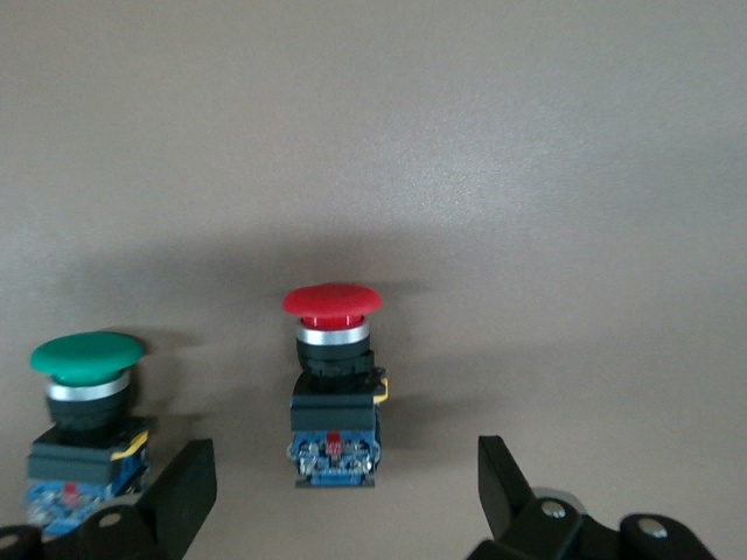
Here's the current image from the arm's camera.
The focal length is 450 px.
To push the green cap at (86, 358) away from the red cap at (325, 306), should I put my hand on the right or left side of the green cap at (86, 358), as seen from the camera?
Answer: right
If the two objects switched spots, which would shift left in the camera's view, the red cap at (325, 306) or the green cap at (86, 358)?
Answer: the red cap
